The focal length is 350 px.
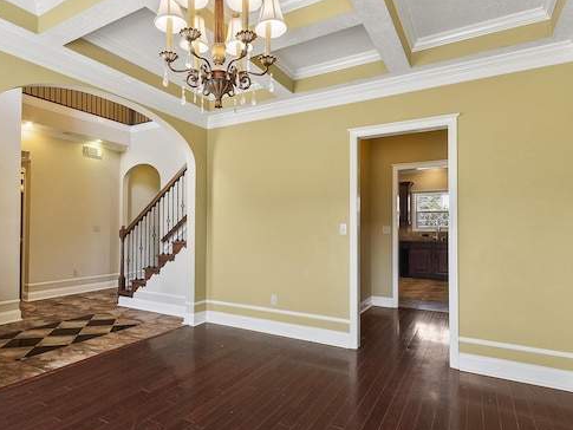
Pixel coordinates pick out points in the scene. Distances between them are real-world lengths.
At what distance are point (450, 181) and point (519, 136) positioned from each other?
656mm

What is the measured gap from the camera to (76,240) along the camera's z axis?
258 inches

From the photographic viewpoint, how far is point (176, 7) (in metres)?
2.16

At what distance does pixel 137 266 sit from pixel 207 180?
266cm

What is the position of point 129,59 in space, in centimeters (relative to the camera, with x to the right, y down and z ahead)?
(-164, -161, 347)

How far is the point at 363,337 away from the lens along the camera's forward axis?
171 inches

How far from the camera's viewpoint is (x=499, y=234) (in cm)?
342

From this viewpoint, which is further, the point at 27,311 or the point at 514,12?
the point at 27,311

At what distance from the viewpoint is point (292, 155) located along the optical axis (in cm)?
442

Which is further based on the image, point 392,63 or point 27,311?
point 27,311

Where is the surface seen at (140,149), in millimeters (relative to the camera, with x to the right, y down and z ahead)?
(-3176, -1411, 7190)

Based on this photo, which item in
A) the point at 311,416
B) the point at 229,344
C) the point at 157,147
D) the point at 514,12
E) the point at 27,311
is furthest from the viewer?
the point at 157,147

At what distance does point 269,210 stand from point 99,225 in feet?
14.8

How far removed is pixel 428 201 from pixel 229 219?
264 inches

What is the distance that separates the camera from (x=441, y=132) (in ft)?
19.4

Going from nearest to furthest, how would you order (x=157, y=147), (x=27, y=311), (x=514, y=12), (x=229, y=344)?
(x=514, y=12) < (x=229, y=344) < (x=27, y=311) < (x=157, y=147)

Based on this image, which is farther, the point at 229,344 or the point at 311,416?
the point at 229,344

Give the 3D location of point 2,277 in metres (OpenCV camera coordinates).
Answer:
(-3.97, 0.87, 4.43)

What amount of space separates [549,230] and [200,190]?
3880 mm

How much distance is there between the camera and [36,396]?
2521mm

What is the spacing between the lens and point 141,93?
380cm

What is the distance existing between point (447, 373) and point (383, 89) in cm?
294

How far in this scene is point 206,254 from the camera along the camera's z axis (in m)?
4.90
